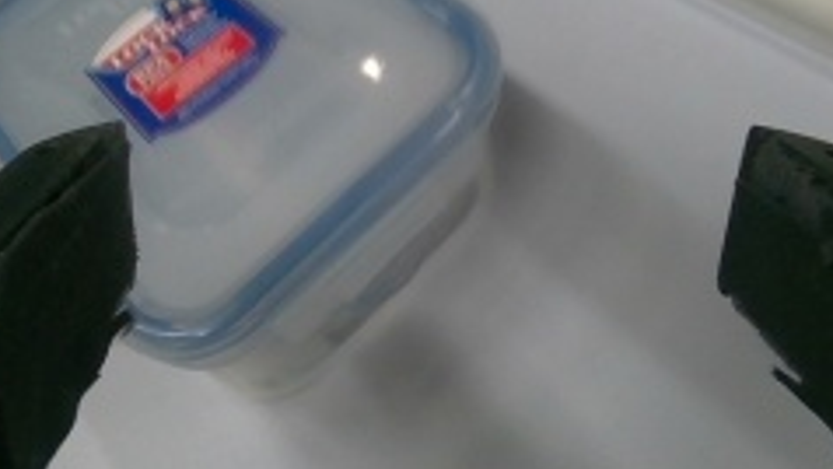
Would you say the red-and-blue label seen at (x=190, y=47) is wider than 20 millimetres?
Yep.

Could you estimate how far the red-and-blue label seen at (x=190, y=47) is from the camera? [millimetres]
It's roughly 164 millimetres from the lens.

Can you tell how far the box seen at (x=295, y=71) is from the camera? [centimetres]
15.4 centimetres, roughly.

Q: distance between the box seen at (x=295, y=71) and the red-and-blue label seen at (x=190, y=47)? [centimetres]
That's roughly 2.6 centimetres.

